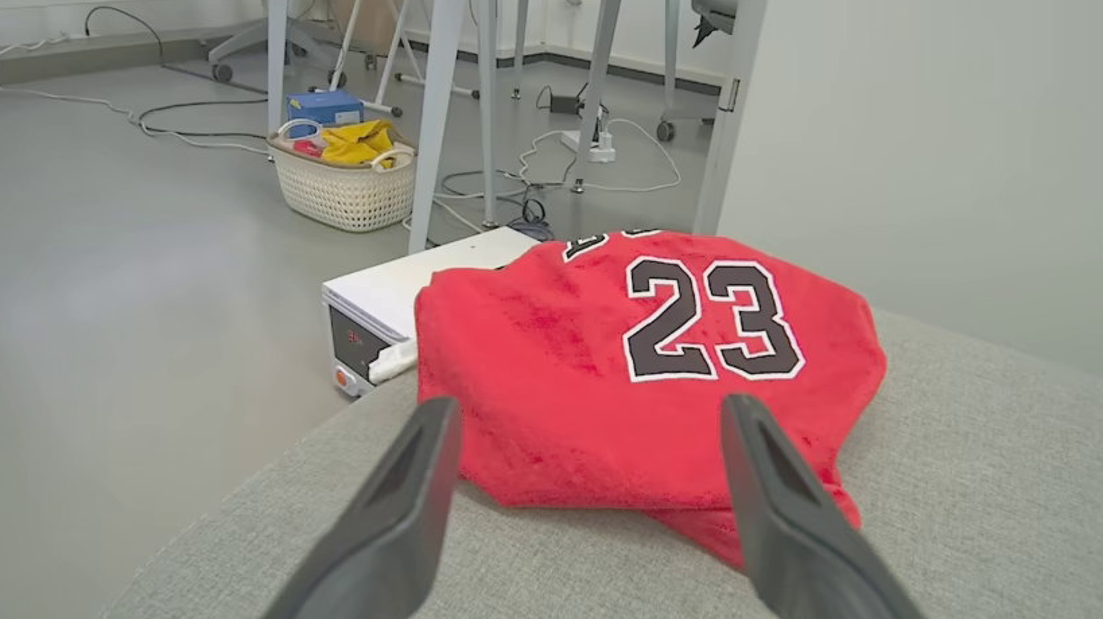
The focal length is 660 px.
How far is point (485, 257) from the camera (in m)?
0.941
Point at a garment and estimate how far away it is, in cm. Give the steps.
Position in the image: (591, 345)
Endpoints: (416, 319), (847, 433)
Apparent size = sqrt((847 - 416)**2 + (433 - 319)**2) = 446 px
True size ~ 20.0 cm
Distance from the camera = focal length * true size / apparent size = 660 * 20.0 / 446 = 29.6 cm
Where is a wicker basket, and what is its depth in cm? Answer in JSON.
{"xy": [357, 197], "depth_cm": 131.2}
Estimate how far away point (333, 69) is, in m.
2.344
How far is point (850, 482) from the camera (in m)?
0.308
